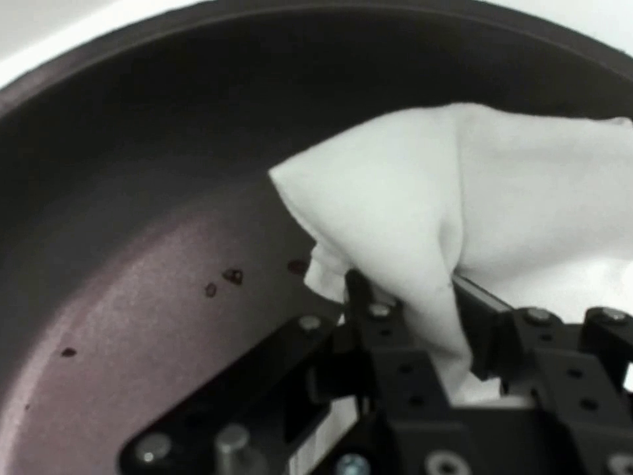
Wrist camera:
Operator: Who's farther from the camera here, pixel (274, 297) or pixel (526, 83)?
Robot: Pixel (274, 297)
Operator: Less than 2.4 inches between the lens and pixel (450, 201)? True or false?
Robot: False
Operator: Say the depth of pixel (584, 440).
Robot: Approximately 3.1 inches
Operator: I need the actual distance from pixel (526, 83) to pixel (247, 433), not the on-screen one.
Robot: Approximately 5.0 inches
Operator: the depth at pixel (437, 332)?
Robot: Approximately 5.6 inches
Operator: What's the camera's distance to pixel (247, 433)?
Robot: Approximately 3.4 inches
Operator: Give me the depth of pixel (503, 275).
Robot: Approximately 6.4 inches
